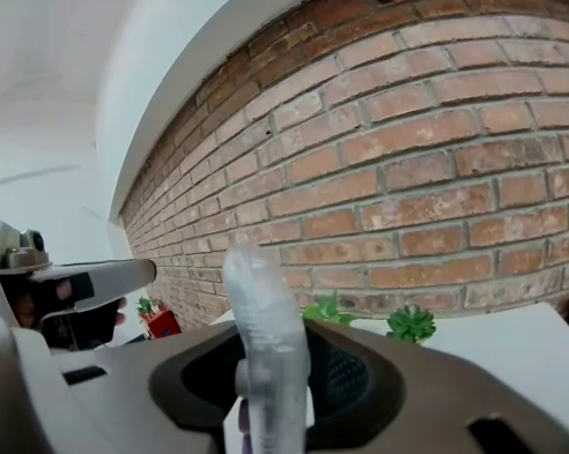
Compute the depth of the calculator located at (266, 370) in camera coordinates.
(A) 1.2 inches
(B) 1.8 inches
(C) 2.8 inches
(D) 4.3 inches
C
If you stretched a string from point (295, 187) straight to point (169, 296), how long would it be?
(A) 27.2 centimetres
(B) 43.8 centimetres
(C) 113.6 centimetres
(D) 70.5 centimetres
C
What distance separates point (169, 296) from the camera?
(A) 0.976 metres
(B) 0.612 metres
A
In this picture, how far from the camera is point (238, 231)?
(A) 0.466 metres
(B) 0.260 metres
A
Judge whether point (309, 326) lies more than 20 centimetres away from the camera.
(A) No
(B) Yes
A
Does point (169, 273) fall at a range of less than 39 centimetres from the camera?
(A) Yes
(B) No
B
